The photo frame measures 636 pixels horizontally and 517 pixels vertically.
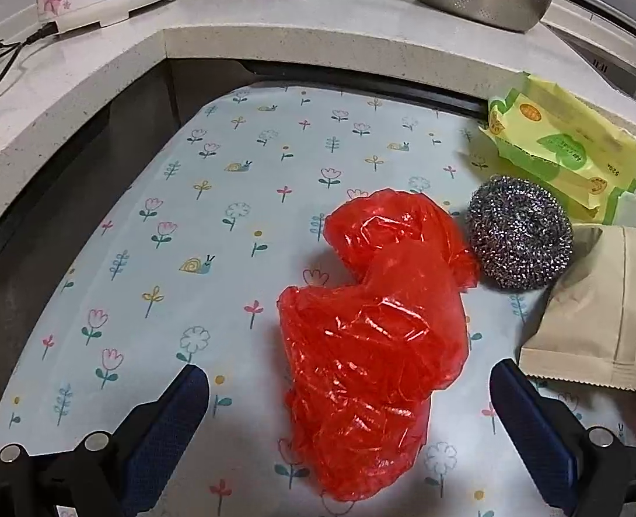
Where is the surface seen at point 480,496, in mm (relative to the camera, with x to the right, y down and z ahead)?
(73, 111, 127)

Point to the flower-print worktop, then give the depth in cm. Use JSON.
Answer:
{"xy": [159, 255], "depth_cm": 21.5}

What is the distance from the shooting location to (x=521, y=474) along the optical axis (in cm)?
13.2

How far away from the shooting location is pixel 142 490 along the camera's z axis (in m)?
0.065

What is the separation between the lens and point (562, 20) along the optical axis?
56.9cm

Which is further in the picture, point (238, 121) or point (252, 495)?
point (238, 121)

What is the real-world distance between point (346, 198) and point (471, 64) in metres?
0.190

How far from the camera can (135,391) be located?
0.160 metres

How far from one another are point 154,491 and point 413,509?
0.371 ft

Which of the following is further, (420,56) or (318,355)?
(420,56)

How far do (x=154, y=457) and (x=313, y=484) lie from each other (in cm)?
8.8

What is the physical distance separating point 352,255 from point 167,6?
484 mm

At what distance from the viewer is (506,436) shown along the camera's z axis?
0.145 meters

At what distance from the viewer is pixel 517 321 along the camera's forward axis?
0.187 metres

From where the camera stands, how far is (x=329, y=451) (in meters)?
0.107

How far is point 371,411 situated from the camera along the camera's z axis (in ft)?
0.368

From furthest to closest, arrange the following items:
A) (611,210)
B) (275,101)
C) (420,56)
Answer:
1. (275,101)
2. (420,56)
3. (611,210)

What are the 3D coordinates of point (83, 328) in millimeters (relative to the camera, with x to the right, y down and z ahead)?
(-141, 41, 180)
